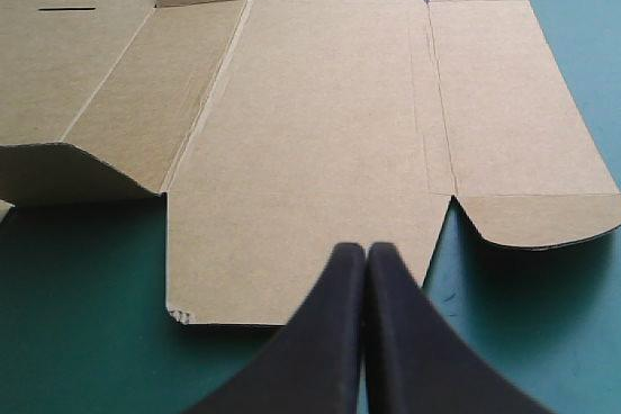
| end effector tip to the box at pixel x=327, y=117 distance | 0.30m |
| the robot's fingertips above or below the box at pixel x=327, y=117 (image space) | below |
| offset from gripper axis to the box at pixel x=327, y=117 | left by 0.03m / down by 0.06m |
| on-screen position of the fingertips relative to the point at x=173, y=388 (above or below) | above |
